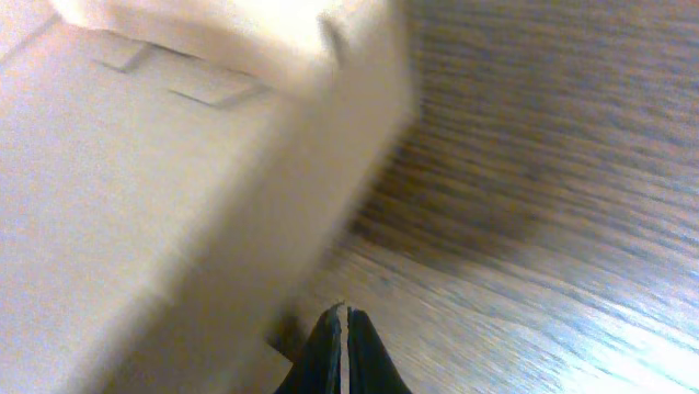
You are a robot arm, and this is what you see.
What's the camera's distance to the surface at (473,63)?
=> 10.1 cm
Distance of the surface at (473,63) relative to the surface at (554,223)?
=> 4.9 cm
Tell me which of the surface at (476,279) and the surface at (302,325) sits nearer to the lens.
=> the surface at (476,279)
